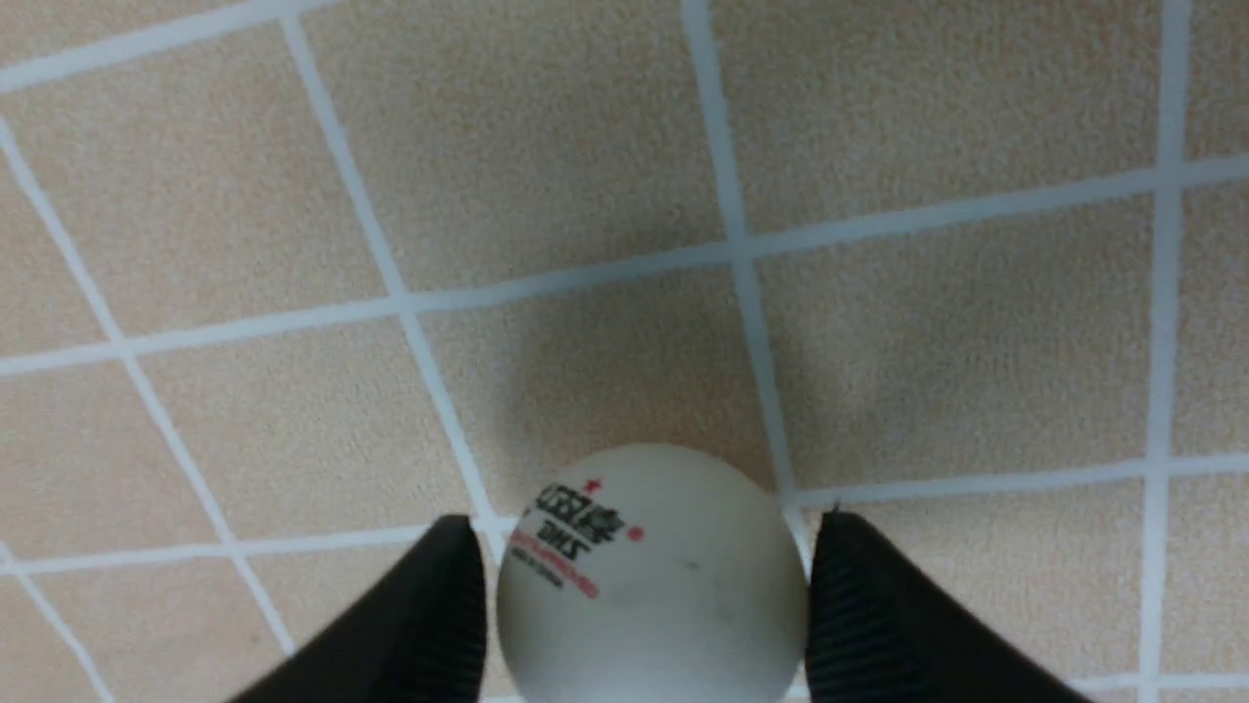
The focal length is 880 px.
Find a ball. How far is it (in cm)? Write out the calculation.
Position in the image: (652, 579)
Edges: (500, 573), (803, 573)
Apparent span = 803 − 500 = 303 px
Physical span ≈ 3.5 cm
Depth = focal length × physical span / apparent span = 880 × 3.5 / 303 = 10.2 cm
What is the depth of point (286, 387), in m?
0.124
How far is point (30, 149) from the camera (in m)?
0.112
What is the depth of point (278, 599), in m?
0.146
